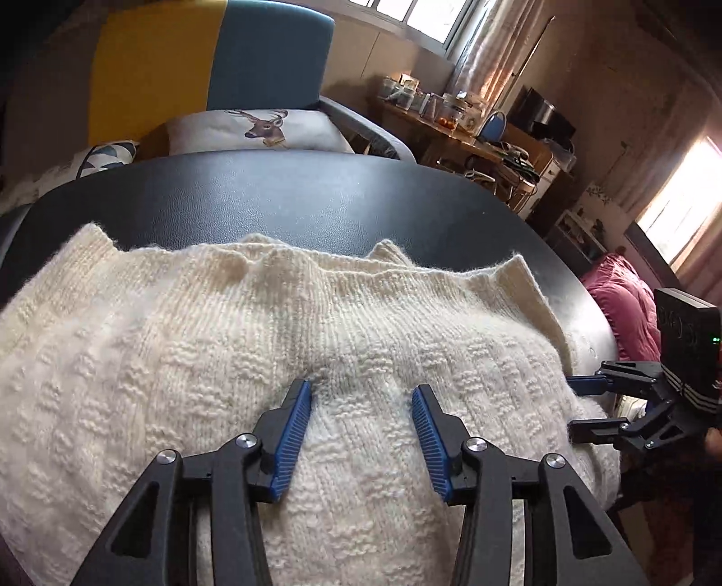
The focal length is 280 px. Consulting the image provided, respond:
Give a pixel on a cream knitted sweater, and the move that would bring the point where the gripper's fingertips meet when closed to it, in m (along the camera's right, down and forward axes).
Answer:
(280, 343), offset (-0.038, -0.021, -0.002)

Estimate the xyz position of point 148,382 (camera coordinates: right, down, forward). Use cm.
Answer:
(-9.2, 3.0, 9.2)

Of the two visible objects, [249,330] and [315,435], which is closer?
[315,435]

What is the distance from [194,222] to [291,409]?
7.82 inches

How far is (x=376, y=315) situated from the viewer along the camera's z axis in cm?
15.4

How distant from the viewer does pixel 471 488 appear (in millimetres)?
61

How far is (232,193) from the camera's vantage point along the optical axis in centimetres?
24.2

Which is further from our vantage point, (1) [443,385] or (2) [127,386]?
(1) [443,385]

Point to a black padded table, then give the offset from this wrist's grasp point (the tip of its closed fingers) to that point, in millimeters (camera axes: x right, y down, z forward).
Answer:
[293,203], offset (-68, -148, 130)

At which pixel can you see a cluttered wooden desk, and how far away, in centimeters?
[449, 135], 86.6 centimeters

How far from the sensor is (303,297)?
0.475 ft

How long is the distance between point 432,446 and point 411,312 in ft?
0.301

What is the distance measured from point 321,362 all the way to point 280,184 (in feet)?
0.783

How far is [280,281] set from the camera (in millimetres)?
146

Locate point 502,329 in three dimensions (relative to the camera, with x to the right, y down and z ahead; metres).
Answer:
(0.098, 0.010, 0.173)

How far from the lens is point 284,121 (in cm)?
58.5

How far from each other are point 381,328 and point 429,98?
124.6 centimetres

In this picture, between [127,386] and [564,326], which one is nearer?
[127,386]

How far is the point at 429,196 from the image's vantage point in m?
0.392

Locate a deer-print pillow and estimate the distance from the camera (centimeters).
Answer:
[257,128], 54.2 centimeters

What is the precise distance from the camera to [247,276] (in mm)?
148
